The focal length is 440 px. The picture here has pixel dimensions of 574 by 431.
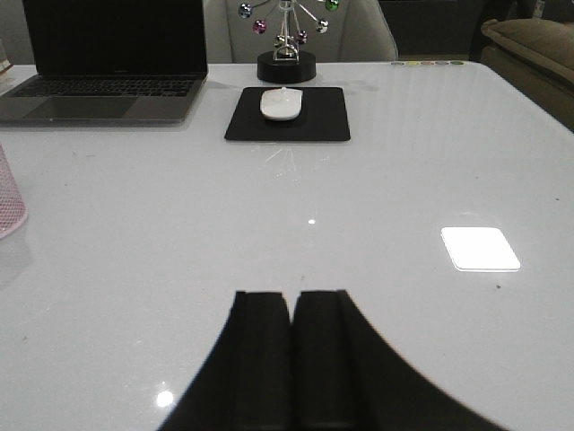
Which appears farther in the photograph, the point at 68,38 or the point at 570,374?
the point at 68,38

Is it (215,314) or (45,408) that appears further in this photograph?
(215,314)

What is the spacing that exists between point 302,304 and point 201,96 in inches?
25.48

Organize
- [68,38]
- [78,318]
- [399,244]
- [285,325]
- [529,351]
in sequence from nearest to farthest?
[285,325] → [529,351] → [78,318] → [399,244] → [68,38]

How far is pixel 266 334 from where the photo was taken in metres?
0.096

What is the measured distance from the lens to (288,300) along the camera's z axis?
334mm

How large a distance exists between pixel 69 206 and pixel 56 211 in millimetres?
14

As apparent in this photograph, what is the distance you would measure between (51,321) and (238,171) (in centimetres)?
24.6

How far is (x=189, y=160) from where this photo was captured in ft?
1.727

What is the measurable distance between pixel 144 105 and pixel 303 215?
13.85 inches

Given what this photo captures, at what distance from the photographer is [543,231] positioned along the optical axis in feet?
1.317

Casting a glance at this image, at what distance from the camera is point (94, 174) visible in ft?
1.639

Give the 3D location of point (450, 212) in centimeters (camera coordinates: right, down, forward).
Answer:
(16.1, 0.7, 42.8)

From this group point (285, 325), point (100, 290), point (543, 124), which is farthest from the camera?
point (543, 124)

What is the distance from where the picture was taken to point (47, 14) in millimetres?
747

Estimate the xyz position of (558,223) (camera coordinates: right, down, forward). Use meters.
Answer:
(0.253, 0.017, 0.411)

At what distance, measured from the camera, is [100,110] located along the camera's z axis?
2.086 ft

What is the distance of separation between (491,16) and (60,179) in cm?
195.3

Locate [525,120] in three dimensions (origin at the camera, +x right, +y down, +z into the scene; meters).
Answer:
(0.330, -0.115, 0.611)

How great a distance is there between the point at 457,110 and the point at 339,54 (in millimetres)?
409

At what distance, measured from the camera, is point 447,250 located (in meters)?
0.380

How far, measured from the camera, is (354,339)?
0.300ft

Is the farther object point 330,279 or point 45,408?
point 330,279
